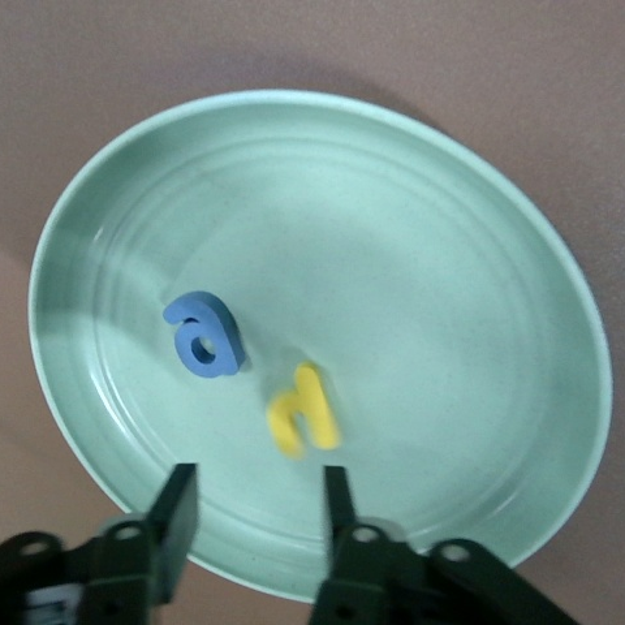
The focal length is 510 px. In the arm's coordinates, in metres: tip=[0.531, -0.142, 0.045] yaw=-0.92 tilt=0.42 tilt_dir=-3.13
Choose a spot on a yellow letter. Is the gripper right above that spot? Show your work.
Yellow letter: pixel (304, 410)
Spot straight below the gripper: (291, 430)
Gap right in the image ≈ 0.006 m
Gap up in the image ≈ 0.011 m
Image right, in the arm's axes = (cos(yaw), sin(yaw)) = (cos(-0.92), sin(-0.92)) = (0.606, -0.796)
Image up, in the arm's axes = (-sin(yaw), cos(yaw)) = (0.796, 0.606)
Move = gap right × image right + gap up × image up = 0.006 × (0.606, -0.796) + 0.011 × (0.796, 0.606) = (0.012, 0.002) m
Target = tip + move = (0.531, -0.142) + (0.012, 0.002) = (0.543, -0.140) m
Distance to move = √(0.012² + 0.002²) = 0.012 m
Lined up (within 0.02 m)? 0.012 < 0.02, so yes
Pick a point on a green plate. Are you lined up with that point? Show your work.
Green plate: pixel (119, 222)
Spot straight below the gripper: (291, 430)
Gap right in the image ≈ -0.061 m
Gap up in the image ≈ 0.083 m
Image right, in the arm's axes = (cos(yaw), sin(yaw)) = (cos(-0.92), sin(-0.92)) = (0.606, -0.796)
Image up, in the arm's axes = (-sin(yaw), cos(yaw)) = (0.796, 0.606)
Move = gap right × image right + gap up × image up = -0.061 × (0.606, -0.796) + 0.083 × (0.796, 0.606) = (0.029, 0.099) m
Target = tip + move = (0.531, -0.142) + (0.029, 0.099) = (0.560, -0.043) m
Distance to move = √(0.029² + 0.099²) = 0.103 m
Lined up (within 0.02 m)? 0.103 ≥ 0.02, so no
